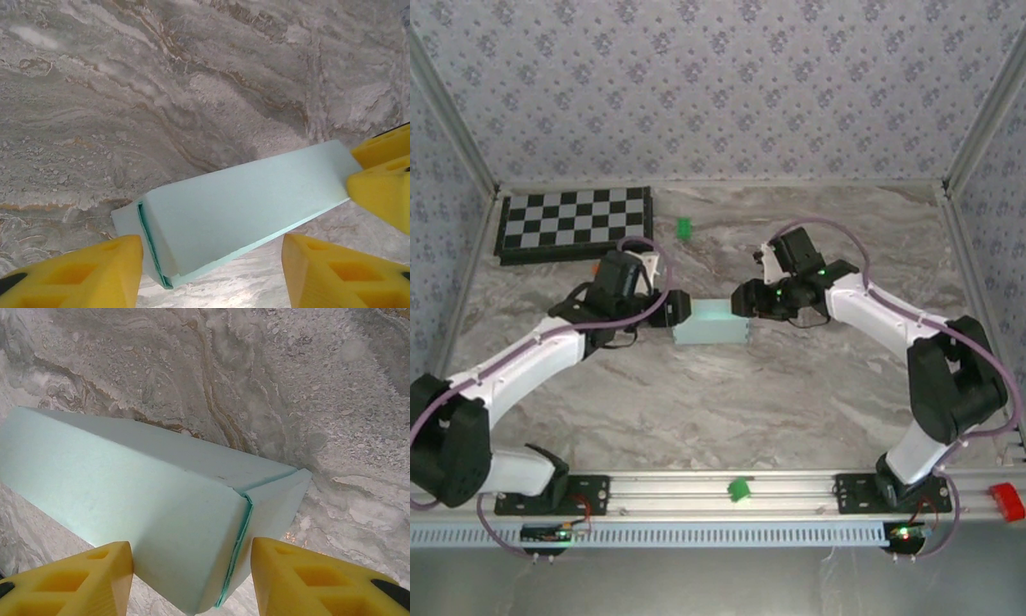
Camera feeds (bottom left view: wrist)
Q1. Distance from the end of the fingers to the paper box at (126, 498), please.
A1. 3.2 cm

